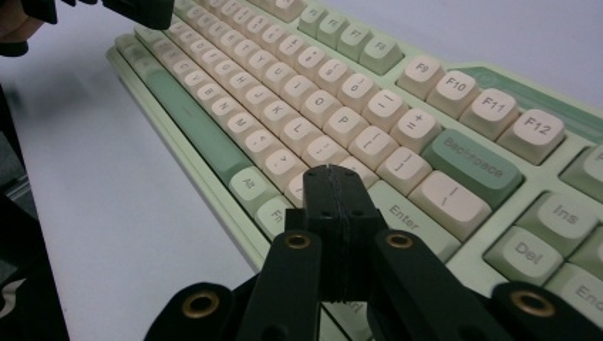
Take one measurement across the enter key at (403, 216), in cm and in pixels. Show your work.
True span ≈ 4.1 cm
Edge pixels: (368, 188), (452, 255)
Span in the image = √((452 − 368)² + (255 − 188)²) = 107 px
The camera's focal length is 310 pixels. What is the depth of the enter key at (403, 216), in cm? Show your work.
Depth = focal length × true span ÷ span in the image = 310 × 4.1 ÷ 107 = 11.9 cm
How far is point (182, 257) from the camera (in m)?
0.166
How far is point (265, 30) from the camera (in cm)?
20.8
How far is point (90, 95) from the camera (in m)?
0.266
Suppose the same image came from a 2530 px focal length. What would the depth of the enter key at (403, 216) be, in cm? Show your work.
Depth = focal length × true span ÷ span in the image = 2530 × 4.1 ÷ 107 = 96.9 cm
